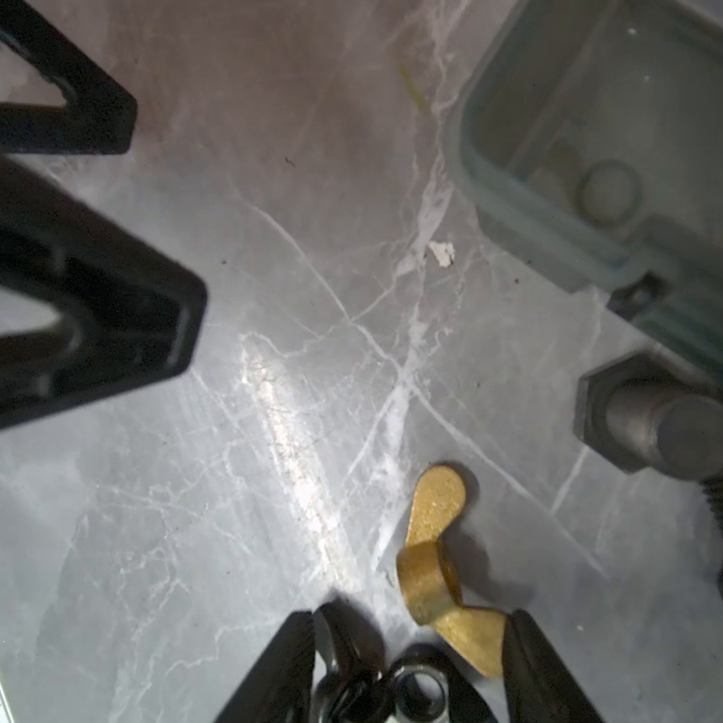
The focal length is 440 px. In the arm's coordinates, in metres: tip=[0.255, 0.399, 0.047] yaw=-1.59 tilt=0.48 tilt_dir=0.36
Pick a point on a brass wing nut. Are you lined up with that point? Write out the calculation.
Brass wing nut: pixel (472, 628)
Where the gripper would land: (417, 594)
Gap right in the picture ≈ 0.014 m
Gap up in the picture ≈ -0.008 m
Picture right, in the arm's axes = (cos(yaw), sin(yaw)) = (cos(-1.59), sin(-1.59)) = (-0.019, -1.000)
Picture up, in the arm's axes = (-sin(yaw), cos(yaw)) = (1.000, -0.019)
Move = gap right × picture right + gap up × picture up = 0.014 × (-0.019, -1.000) + (-0.008) × (1.000, -0.019) = (-0.008, -0.014) m
New position = tip + move = (0.255, 0.399) + (-0.008, -0.014) = (0.247, 0.385) m
Length of the move = √((-0.008)² + (-0.014)²) = 0.016 m
Lined up (within 0.02 m)? 0.016 < 0.02, so yes
